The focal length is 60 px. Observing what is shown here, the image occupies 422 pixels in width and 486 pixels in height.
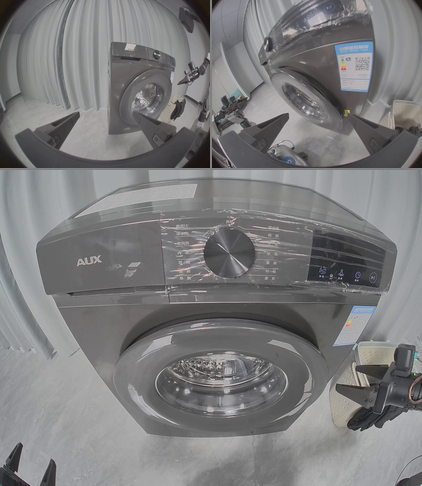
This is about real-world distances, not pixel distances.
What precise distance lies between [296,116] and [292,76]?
2.778 feet

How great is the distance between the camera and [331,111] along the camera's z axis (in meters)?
0.161

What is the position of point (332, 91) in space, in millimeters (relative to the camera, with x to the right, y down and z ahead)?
(44, 20, 176)

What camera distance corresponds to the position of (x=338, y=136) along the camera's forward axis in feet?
1.563

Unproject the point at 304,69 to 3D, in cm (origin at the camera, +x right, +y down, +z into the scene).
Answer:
(-3.5, -4.2, 17.3)

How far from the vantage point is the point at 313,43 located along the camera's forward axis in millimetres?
113

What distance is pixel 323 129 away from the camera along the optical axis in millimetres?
582

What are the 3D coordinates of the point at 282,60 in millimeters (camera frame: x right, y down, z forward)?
(-120, -82, 195)

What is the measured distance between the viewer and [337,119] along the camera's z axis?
18.1cm

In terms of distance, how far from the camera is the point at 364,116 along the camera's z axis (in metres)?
0.530

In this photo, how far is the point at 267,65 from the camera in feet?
0.999

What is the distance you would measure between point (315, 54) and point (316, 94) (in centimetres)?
9.0

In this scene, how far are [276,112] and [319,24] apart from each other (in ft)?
4.343

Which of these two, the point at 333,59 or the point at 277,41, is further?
the point at 277,41

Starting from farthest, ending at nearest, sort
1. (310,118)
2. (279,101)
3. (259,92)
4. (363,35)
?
(259,92), (279,101), (310,118), (363,35)

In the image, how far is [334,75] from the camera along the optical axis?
140 millimetres

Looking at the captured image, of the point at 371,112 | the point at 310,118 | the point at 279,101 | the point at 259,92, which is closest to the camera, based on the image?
the point at 310,118

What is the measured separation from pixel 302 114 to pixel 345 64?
0.483m

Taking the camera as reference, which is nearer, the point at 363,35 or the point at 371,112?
the point at 363,35

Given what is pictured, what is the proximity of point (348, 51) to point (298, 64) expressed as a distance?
0.135 metres

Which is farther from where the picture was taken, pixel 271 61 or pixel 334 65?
pixel 271 61

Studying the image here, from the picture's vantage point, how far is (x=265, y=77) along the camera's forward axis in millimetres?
2132

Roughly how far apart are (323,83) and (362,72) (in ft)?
0.333
